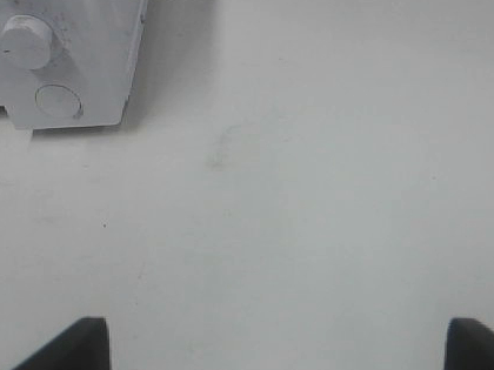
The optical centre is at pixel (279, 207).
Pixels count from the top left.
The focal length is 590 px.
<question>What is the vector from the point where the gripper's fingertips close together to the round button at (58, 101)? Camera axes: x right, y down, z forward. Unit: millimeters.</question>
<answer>(-186, -119, 376)</answer>
